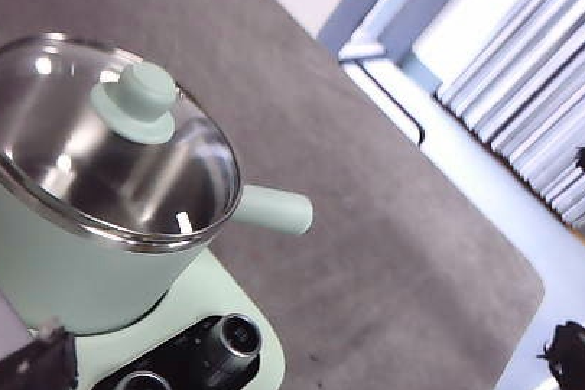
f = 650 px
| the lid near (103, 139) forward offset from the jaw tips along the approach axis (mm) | 231 |
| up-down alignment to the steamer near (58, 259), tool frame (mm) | down 78 |
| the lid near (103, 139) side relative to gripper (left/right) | left |
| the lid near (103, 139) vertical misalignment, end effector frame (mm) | down 27 |
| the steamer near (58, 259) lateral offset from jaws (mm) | left 130 |
